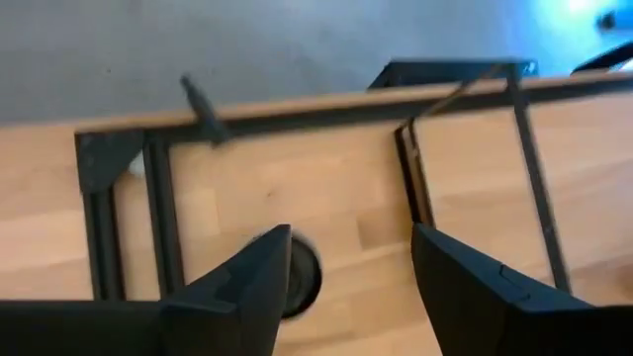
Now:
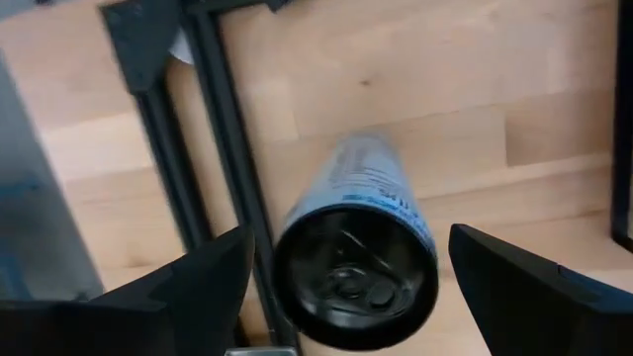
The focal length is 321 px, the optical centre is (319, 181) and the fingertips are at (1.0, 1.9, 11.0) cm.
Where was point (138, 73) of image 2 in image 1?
[96, 180]
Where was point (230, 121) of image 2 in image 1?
[169, 217]
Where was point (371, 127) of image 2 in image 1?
[273, 224]
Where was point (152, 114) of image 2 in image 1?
[98, 211]
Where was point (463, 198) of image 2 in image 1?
[337, 272]
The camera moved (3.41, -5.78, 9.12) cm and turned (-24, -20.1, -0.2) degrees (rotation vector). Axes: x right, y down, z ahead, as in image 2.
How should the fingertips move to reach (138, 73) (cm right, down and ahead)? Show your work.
Same point in image 1: (96, 180)
Lens distortion: small
Corrected for the turn = (96, 180) rotated by (24, 20.1, 0.2) degrees = (225, 47)
Parallax in x = 225 - 138 = 87 px
Pixels from centre = 225 - 319 = -94 px
Depth = (focal length * move right - pixels from centre * move ahead) / parallax = (321 * 3.41 - (-94) * 9.12) / 87 = (1094.61 - (-857.28)) / 87 = 1951.89 / 87 = 22.4 cm
Right of the camera = (x - centre x) * depth / focal length = (138 - 319) * 22.4 / 321 = -12.6 cm
Down from the camera = (y - centre y) * depth / focal length = (73 - 181) * 22.4 / 321 = -7.5 cm
Offset = (right, down, depth) - fingertips = (-12.6, -7.5, 22.4) - (1.0, 1.9, 11.0) = (-13.6, -9.4, 11.4) cm
Is that point where the fingertips would close? no
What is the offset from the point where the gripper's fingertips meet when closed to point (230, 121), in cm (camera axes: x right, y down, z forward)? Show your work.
Same point in image 1: (169, 217)
Lens distortion: small
Corrected for the turn = (169, 217) rotated by (24, 20.1, 0.2) degrees = (289, 80)
Parallax in x = 289 - 230 = 59 px
Pixels from centre = 289 - 319 = -30 px
Depth = (focal length * move right - pixels from centre * move ahead) / parallax = (321 * 3.41 - (-30) * 9.12) / 59 = (1094.61 - (-273.6)) / 59 = 1368.21 / 59 = 23.2 cm
Right of the camera = (x - centre x) * depth / focal length = (230 - 319) * 23.2 / 321 = -6.4 cm
Down from the camera = (y - centre y) * depth / focal length = (121 - 181) * 23.2 / 321 = -4.3 cm
Offset = (right, down, depth) - fingertips = (-6.4, -4.3, 23.2) - (1.0, 1.9, 11.0) = (-7.4, -6.2, 12.2) cm
Is that point where the fingertips would close? no
